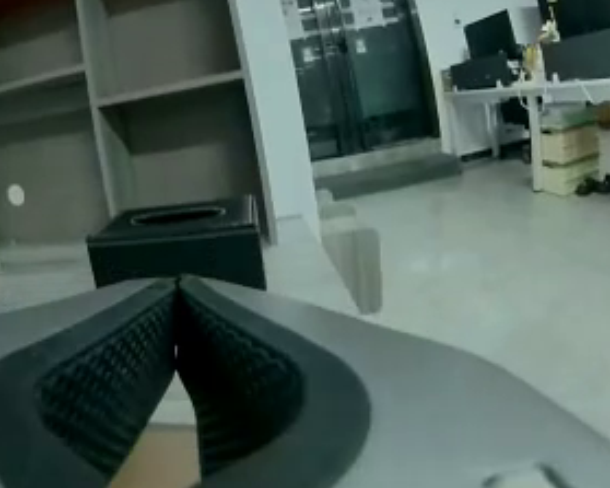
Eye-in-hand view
From the camera's viewpoint, the farther of point 193,233 and point 416,53 is point 416,53.
Checking point 477,261 against point 191,152, the farther from the camera turns out to be point 477,261.
The Euclidean distance from point 477,261 to point 416,53 measures 2.25m.
Point 383,103 appears at a camera distance of 3.21m.
The camera sees point 473,16 at a depth of 2.90m.
Straight-line distance, point 473,16 to point 191,152: 3.66m.
